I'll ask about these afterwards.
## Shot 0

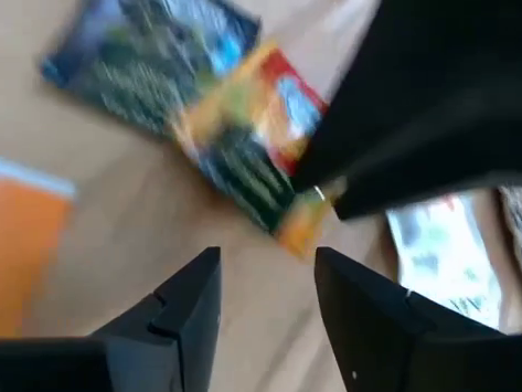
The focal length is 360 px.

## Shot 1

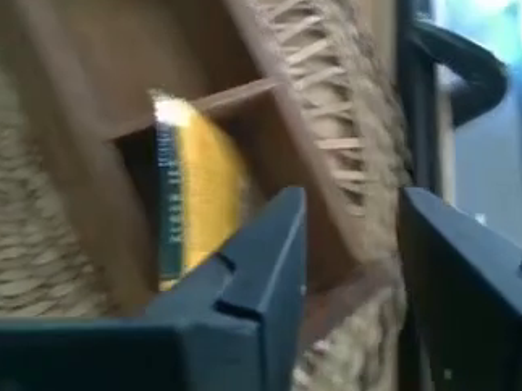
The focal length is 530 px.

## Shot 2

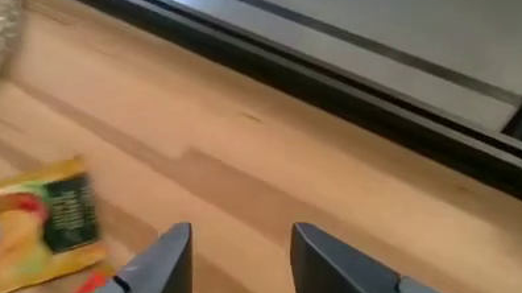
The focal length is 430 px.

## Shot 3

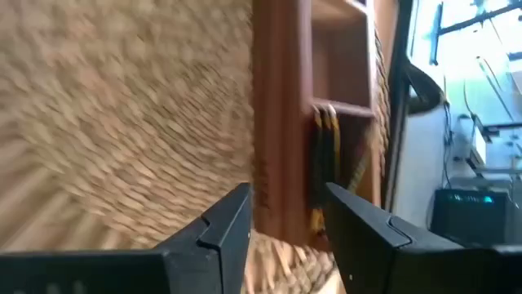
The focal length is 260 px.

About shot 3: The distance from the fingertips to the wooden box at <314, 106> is 66 millimeters.
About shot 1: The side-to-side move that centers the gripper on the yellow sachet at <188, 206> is 45 millimeters left.
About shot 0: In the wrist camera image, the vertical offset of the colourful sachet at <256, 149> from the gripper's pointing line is 26 millimeters up.
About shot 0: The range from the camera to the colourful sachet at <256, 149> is 136 millimeters.
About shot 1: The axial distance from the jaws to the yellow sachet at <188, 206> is 36 millimeters.
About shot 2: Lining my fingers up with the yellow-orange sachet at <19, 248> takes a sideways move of 102 millimeters left.
